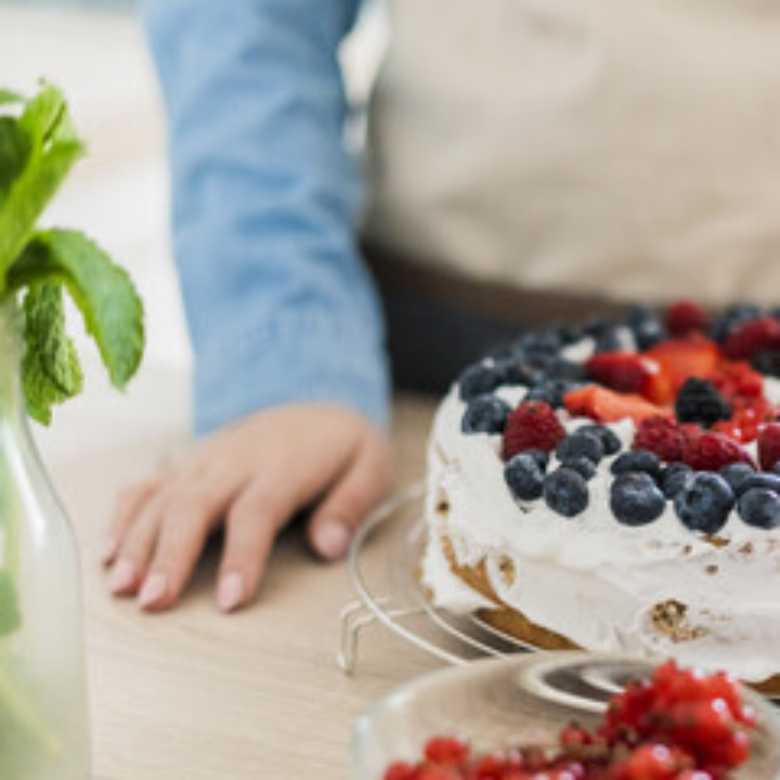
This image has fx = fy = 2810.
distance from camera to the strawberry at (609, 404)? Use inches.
approximately 42.7 in
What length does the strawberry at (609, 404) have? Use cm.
approximately 3.9 cm
